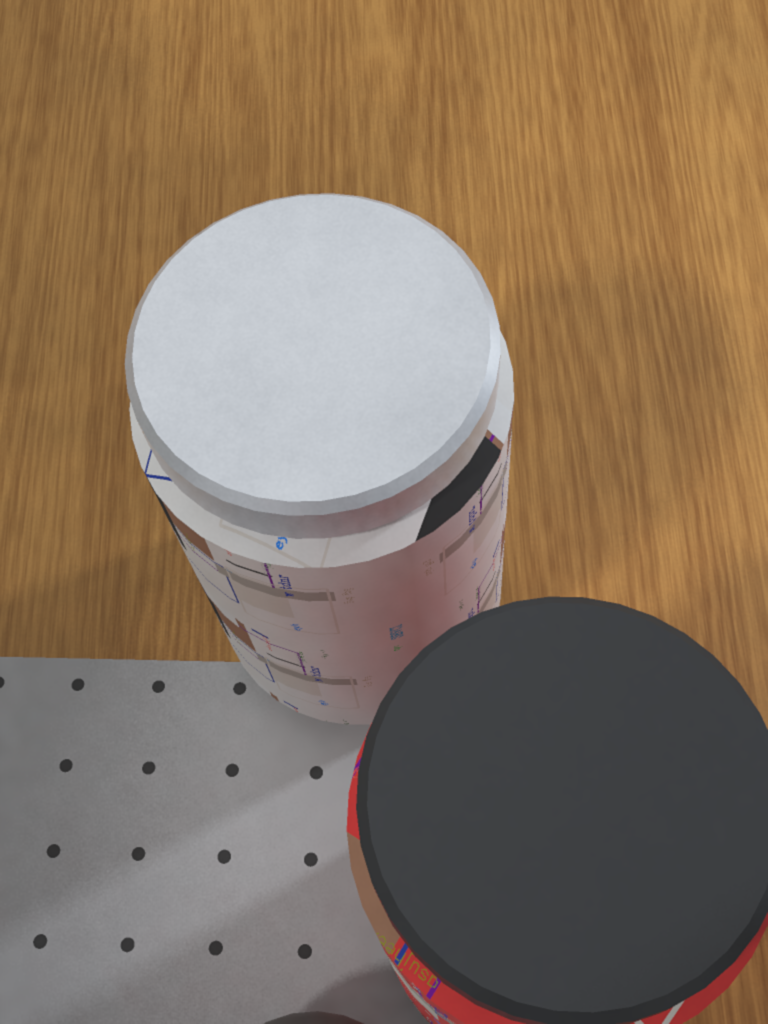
- Of the two, the jar @ <563, 820> and the surface at <241, 477>, which one is farther back?
- Between the jar @ <563, 820> and the surface at <241, 477>, the more distant from the lens is the surface at <241, 477>.
- Measure the straight-line distance from the jar @ <563, 820> to the surface at <479, 377>.
- Measured in 3D, the distance from the jar @ <563, 820> to the surface at <479, 377> is 87 mm.
- Compare the depth of the surface at <516, 914> and the surface at <479, 377>; which is closer to the camera?
- Checking the surface at <516, 914> against the surface at <479, 377>, the one with less depth is the surface at <516, 914>.
- camera to the surface at <262, 386> distance pls
- From where the picture was taken, the surface at <262, 386> is about 254 mm away.
- So how far is the surface at <516, 914> from the surface at <626, 677>?
- The surface at <516, 914> and the surface at <626, 677> sit about 44 mm from each other.
- How far into the scene is the surface at <262, 463>, counting from the camera?
- As far as I can tell, the surface at <262, 463> is 246 mm from the camera.
- How far away from the viewer does the surface at <626, 677> sit?
- In camera coordinates, the surface at <626, 677> has a depth of 222 mm.
